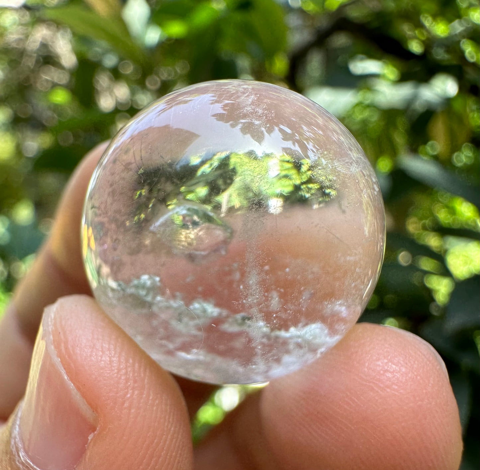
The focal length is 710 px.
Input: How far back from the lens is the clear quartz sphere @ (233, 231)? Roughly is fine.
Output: 72 mm.
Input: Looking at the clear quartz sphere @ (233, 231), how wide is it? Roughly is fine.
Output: 31 mm.
